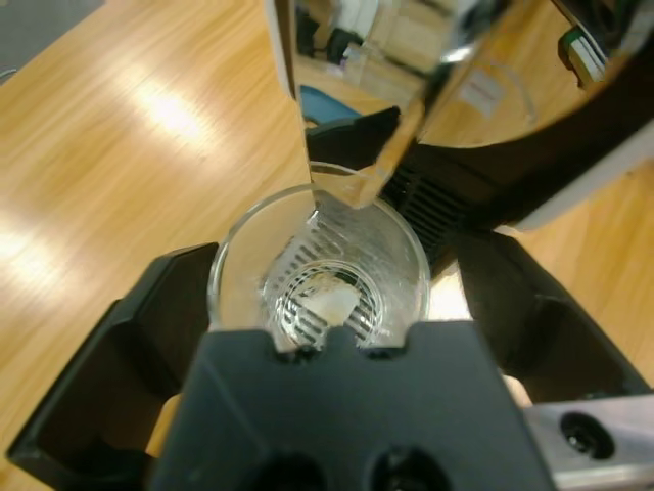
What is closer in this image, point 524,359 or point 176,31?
point 524,359

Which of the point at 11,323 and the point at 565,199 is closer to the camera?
the point at 565,199

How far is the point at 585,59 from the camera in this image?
0.154ft

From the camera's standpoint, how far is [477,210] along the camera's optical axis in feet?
0.328

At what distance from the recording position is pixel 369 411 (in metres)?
0.045

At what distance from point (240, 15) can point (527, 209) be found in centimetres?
33.0

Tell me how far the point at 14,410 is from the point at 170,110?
241 mm

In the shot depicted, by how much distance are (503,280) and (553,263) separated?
167 millimetres

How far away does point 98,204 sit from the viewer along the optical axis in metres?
0.227

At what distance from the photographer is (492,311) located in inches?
3.60

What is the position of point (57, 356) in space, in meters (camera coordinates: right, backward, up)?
(-0.180, -0.195, -0.060)

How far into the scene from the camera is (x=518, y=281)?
0.080 metres

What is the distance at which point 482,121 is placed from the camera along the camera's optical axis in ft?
0.204

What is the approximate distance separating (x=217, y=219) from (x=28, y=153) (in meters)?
0.173

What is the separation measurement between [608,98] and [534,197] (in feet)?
0.110

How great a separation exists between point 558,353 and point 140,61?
0.362 metres

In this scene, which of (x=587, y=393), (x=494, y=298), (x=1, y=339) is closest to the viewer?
(x=587, y=393)

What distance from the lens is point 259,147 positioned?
0.243 m

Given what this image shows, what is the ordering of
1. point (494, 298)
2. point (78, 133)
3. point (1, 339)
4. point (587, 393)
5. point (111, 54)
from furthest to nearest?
point (111, 54) > point (78, 133) > point (1, 339) > point (494, 298) > point (587, 393)

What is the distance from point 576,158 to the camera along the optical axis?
0.066 metres

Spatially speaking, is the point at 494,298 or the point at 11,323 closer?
the point at 494,298

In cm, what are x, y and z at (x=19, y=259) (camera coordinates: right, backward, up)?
(-22.7, -21.4, 0.4)

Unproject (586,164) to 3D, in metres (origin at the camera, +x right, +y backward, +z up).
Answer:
(0.056, -0.067, 0.022)
